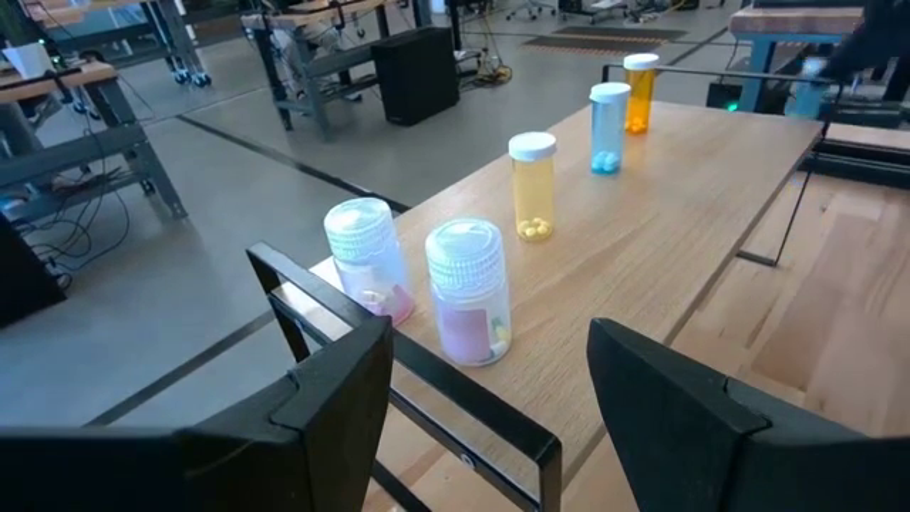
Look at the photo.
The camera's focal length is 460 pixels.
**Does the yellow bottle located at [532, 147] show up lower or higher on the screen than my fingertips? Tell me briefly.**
In the picture, the yellow bottle located at [532, 147] appears higher than the fingertips.

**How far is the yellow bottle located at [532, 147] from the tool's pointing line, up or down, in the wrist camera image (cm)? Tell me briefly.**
2.6 cm up in the tool frame.

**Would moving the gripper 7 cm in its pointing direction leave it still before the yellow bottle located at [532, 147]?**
Yes

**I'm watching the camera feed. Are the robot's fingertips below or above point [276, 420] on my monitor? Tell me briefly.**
In the image, the robot's fingertips are above point [276, 420].

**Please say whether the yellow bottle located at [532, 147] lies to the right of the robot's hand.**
Yes

